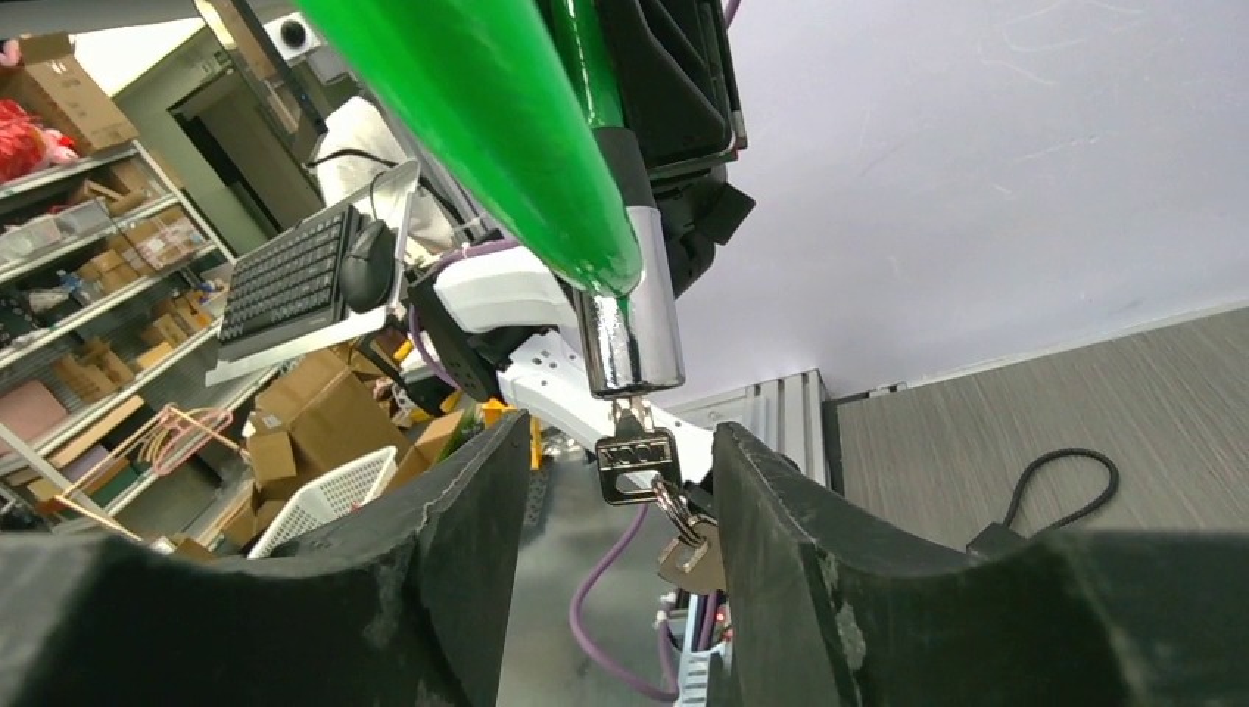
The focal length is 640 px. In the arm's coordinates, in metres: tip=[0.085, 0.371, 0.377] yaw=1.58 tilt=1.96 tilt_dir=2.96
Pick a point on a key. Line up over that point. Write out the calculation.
Key: at (637, 469)
Going straight down, the gripper lands: below the picture
Offset right in the picture ~ 0.003 m
Offset up in the picture ~ -0.010 m, ignoring height (the point only appears above the landing spot because of the viewpoint)
Picture right, in the arm's axes = (cos(yaw), sin(yaw)) = (cos(1.58), sin(1.58)) = (-0.009, 1.000)
Picture up, in the arm's axes = (-sin(yaw), cos(yaw)) = (-1.000, -0.009)
Move = offset right * picture right + offset up * picture up = 0.003 * (-0.009, 1.000) + (-0.010) * (-1.000, -0.009) = (0.010, 0.003) m
New position = tip + move = (0.085, 0.371) + (0.010, 0.003) = (0.095, 0.374) m
Length of the move = sqrt(0.010**2 + 0.003**2) = 0.010 m
Lined up before the move (within 0.02 m)? 0.010 < 0.02, so yes
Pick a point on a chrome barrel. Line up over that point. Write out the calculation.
Chrome barrel: at (632, 332)
Going straight down, the gripper lands: below the picture
Offset right in the picture ~ 0.015 m
Offset up in the picture ~ -0.008 m, ignoring height (the point only appears above the landing spot because of the viewpoint)
Picture right, in the arm's axes = (cos(yaw), sin(yaw)) = (cos(1.58), sin(1.58)) = (-0.009, 1.000)
Picture up, in the arm's axes = (-sin(yaw), cos(yaw)) = (-1.000, -0.009)
Move = offset right * picture right + offset up * picture up = 0.015 * (-0.009, 1.000) + (-0.008) * (-1.000, -0.009) = (0.008, 0.015) m
New position = tip + move = (0.085, 0.371) + (0.008, 0.015) = (0.093, 0.386) m
Length of the move = sqrt(0.008**2 + 0.015**2) = 0.017 m
Lined up before the move (within 0.02 m)? 0.017 < 0.02, so yes
